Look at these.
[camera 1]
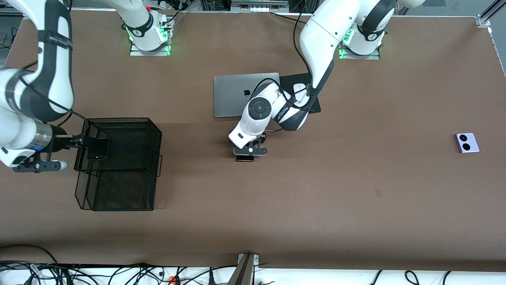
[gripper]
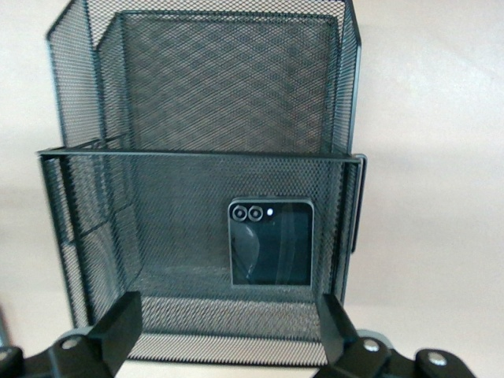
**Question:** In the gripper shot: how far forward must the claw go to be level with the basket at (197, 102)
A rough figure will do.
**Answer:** approx. 0.22 meters

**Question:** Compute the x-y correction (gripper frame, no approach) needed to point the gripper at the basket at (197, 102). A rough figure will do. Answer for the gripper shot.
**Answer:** left by 0.06 meters and up by 0.14 meters

